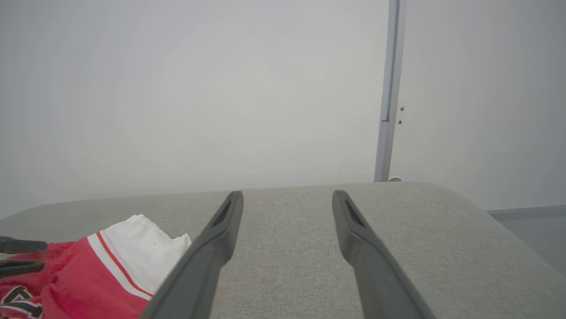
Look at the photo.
What is the distance between the spot at pixel [405, 170] and the spot at pixel [465, 95], measured point to point? Measure in centimeters. Answer in a sentence.
Answer:
The distance is about 27 cm.
Given the spot at pixel [70, 209] and the spot at pixel [405, 170], return the one farther from the camera. Tell me briefly.
Answer:
the spot at pixel [405, 170]
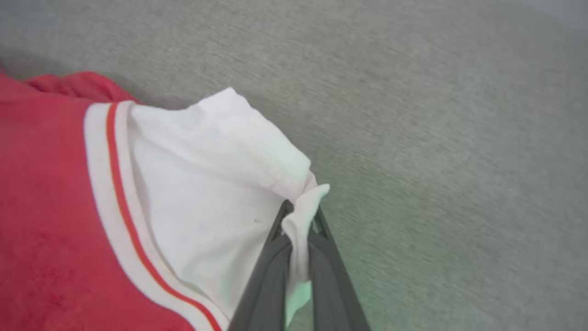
What is the distance between the spot at pixel [468, 112] and the spot at pixel [106, 84], measured point to point? Measure in centimeters. Answer in a sentence.
Answer:
The distance is about 22 cm.
Given the spot at pixel [168, 266] and the spot at pixel [357, 122], return the one farther from the camera. Tell me briefly.
Answer:
the spot at pixel [357, 122]
